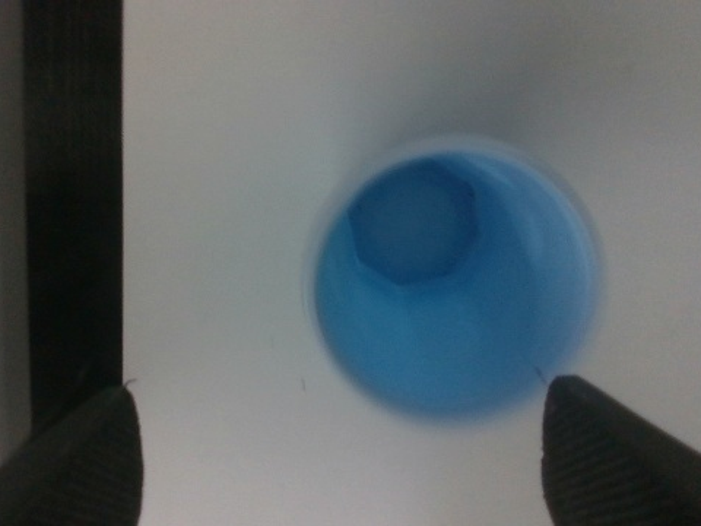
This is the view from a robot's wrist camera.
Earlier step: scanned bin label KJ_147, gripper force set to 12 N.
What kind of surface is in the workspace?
A plain whitish surface

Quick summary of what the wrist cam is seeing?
A blurry view down into a blue cup on a pale surface, with dark gripper fingers at the bottom corners and a dark strip along the left.

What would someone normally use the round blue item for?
It's normally used for holding drinks.

Along the viewing direction, how far away is the spot at pixel <352, 165>? Tell me briefly.
Looks like 8.9in.

The cup at <457, 278> is how far from the camera? Tell me briefly.
About 9.0in from the camera.

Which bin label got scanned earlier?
The scanned bin label was KJ_147.

